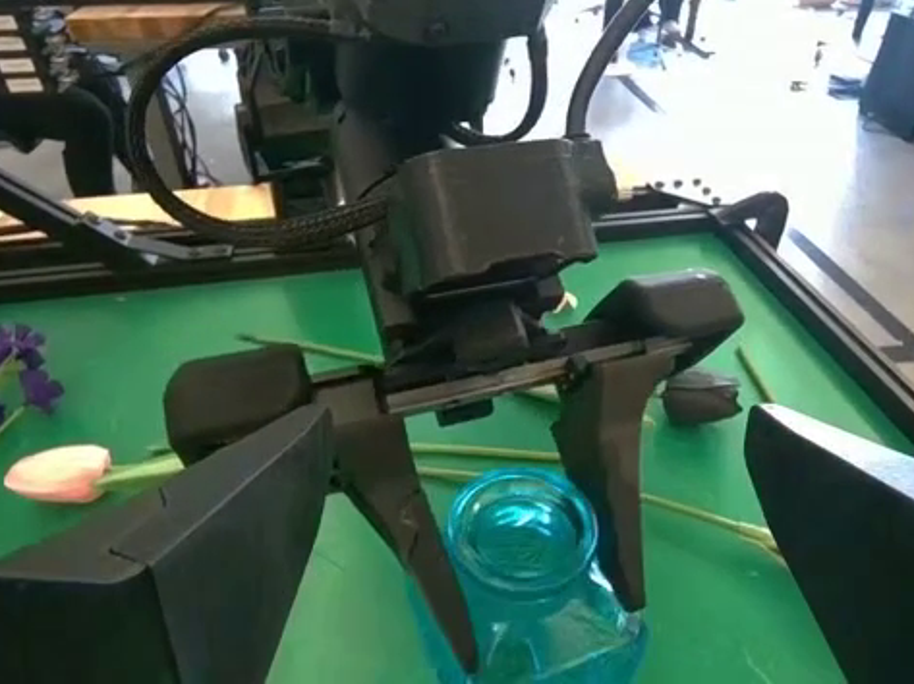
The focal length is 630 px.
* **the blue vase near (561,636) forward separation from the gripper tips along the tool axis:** 5.0 cm.
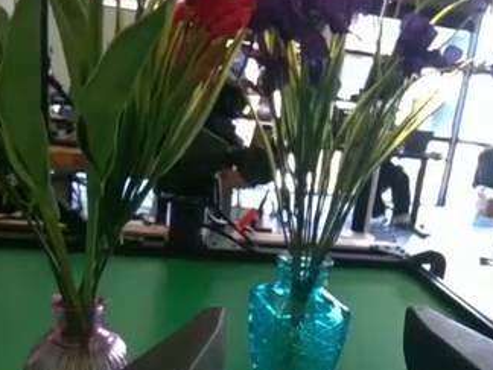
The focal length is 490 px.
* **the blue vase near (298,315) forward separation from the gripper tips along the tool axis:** 24.7 cm.
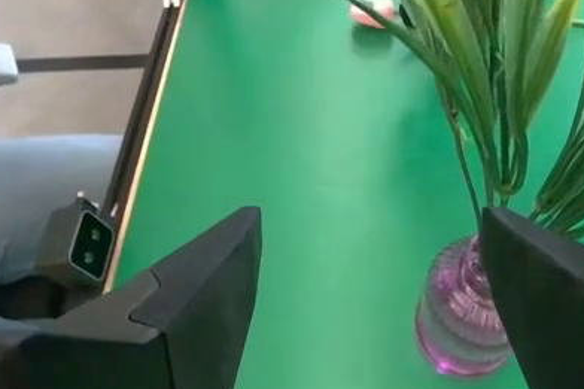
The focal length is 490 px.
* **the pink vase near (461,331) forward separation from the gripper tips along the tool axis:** 10.8 cm.
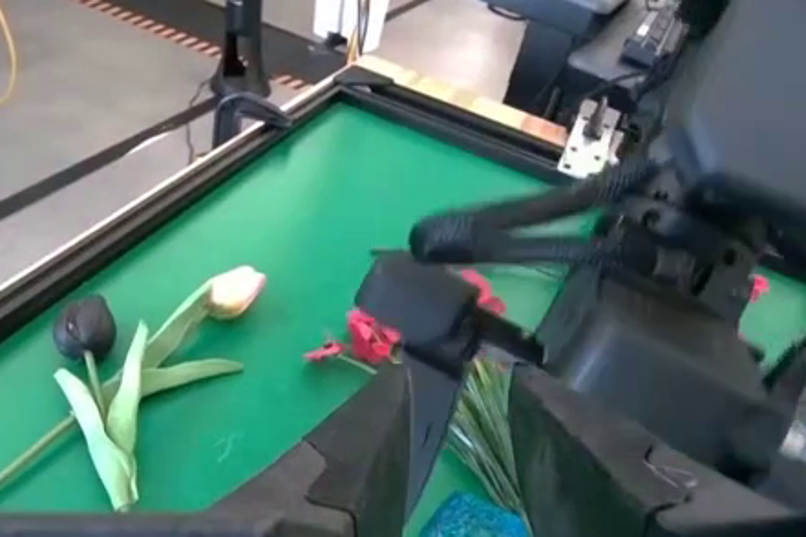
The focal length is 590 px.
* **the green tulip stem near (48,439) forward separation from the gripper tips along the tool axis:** 18.2 cm.
